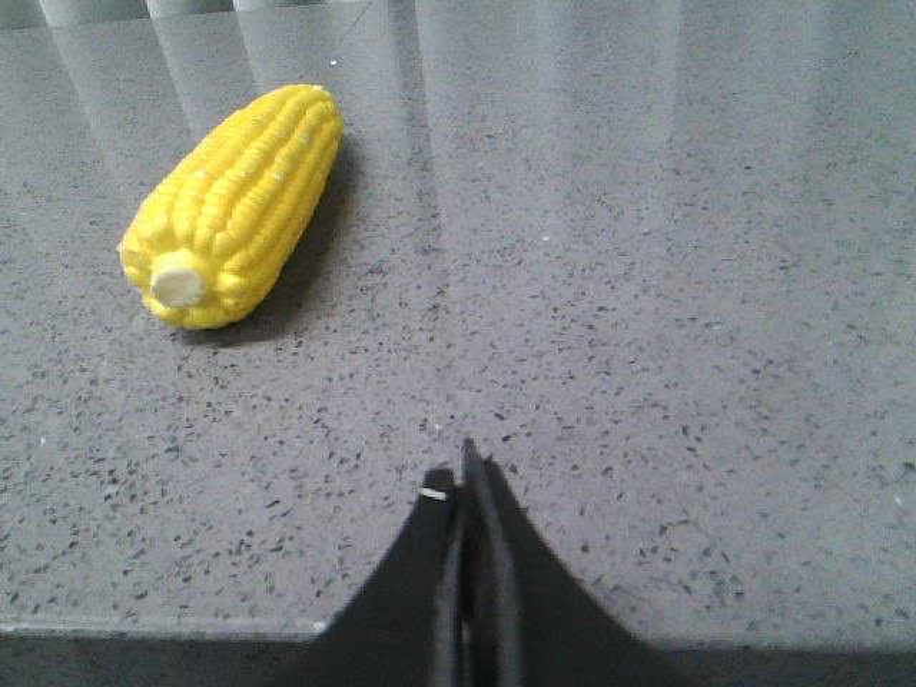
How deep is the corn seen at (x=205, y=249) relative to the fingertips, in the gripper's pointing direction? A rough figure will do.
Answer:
about 11 cm
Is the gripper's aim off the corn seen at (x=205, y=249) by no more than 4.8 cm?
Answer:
nope
